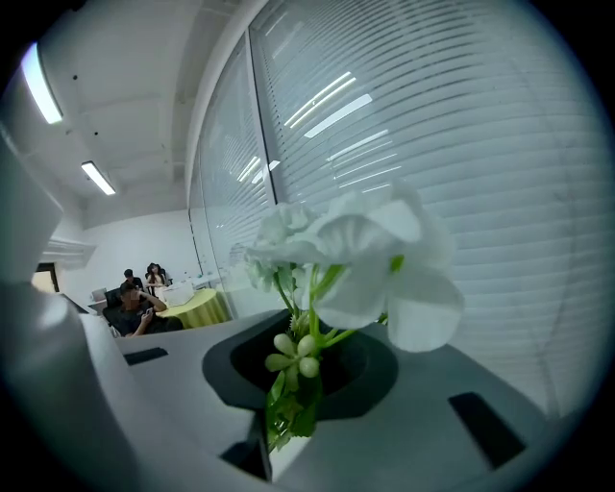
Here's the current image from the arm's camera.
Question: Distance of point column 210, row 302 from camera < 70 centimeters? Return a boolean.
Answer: false

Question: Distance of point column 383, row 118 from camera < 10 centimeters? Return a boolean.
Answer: false

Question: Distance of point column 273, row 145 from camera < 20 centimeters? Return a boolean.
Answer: false

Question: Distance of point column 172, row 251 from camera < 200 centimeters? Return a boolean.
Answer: false

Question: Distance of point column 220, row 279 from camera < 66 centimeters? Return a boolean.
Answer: false

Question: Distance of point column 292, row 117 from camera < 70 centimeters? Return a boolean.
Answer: true

